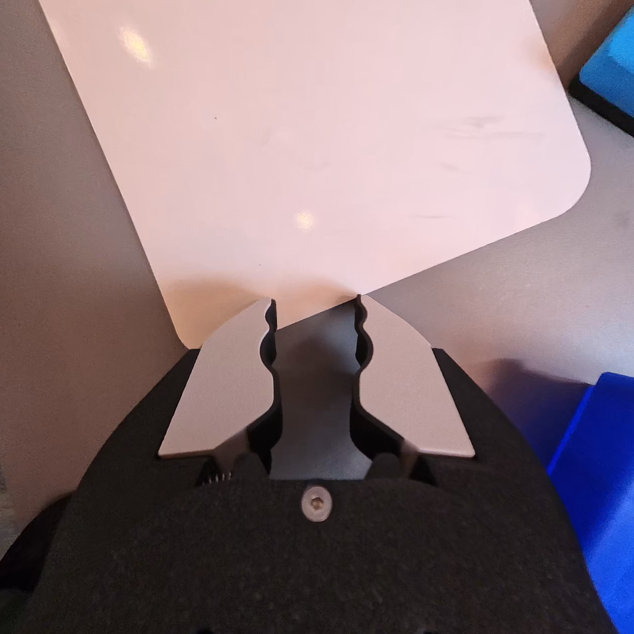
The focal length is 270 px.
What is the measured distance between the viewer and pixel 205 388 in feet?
0.255

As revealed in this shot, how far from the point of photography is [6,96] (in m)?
0.170

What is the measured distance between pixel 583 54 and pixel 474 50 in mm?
48

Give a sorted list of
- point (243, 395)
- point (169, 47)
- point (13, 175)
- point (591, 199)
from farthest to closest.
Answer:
point (13, 175)
point (169, 47)
point (591, 199)
point (243, 395)

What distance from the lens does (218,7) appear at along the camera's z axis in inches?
5.69

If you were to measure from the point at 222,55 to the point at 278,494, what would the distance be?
0.677 feet

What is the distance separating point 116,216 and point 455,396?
0.671ft

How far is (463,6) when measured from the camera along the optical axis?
0.416ft

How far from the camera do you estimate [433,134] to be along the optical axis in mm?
133

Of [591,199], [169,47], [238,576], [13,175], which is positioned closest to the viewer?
[238,576]

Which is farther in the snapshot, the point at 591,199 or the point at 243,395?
the point at 591,199

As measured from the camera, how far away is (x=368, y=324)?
105 millimetres

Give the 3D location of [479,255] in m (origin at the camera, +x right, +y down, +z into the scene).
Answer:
(0.082, -0.031, 0.135)

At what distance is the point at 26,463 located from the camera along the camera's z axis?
191mm

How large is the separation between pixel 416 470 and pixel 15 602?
292mm

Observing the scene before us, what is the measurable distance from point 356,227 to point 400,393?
97mm

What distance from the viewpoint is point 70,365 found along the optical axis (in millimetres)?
178

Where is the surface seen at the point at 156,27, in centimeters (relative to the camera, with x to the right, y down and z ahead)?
(-9.1, -16.4, 15.1)

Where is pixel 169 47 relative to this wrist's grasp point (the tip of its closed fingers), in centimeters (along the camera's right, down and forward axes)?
(-8.3, -14.4, 0.6)

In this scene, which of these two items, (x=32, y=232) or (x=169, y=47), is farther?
(x=32, y=232)

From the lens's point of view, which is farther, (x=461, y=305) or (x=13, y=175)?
(x=13, y=175)

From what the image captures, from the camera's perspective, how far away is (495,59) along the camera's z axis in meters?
0.127

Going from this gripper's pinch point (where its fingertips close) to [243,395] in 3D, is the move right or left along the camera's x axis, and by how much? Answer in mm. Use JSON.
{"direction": "left", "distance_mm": 21}

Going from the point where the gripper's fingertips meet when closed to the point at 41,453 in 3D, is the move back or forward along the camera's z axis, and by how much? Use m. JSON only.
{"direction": "forward", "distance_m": 0.044}

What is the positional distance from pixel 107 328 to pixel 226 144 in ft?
0.446

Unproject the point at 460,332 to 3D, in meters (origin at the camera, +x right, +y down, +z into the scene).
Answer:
(0.075, 0.008, 0.139)

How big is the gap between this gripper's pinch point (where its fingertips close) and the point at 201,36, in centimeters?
16.0
